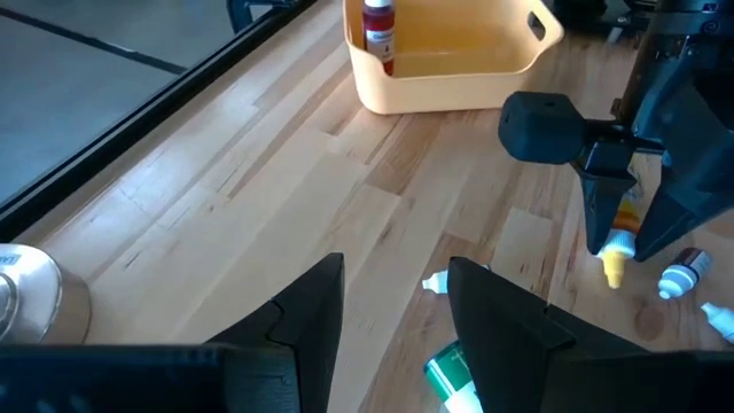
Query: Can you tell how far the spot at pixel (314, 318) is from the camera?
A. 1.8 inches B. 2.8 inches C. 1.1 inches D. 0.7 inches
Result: B
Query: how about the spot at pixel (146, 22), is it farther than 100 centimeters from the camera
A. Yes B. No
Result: A
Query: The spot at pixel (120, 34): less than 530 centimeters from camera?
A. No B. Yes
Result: B
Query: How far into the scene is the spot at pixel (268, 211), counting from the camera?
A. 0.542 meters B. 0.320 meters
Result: B
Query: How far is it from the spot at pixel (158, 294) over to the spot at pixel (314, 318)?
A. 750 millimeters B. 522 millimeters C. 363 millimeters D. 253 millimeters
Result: D
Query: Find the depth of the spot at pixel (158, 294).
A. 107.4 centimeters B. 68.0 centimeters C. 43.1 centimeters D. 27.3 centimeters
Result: D
